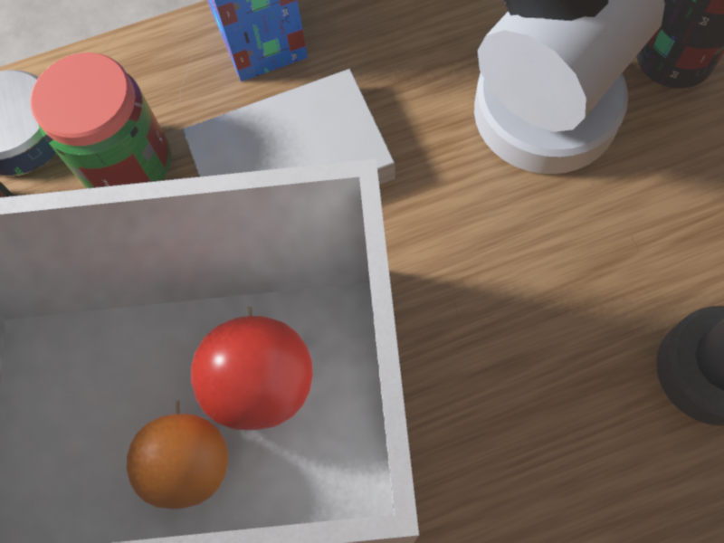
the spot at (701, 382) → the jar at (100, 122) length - 444 mm
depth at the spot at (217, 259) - 509 mm
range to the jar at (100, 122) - 522 mm
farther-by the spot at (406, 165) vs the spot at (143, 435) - 131 mm
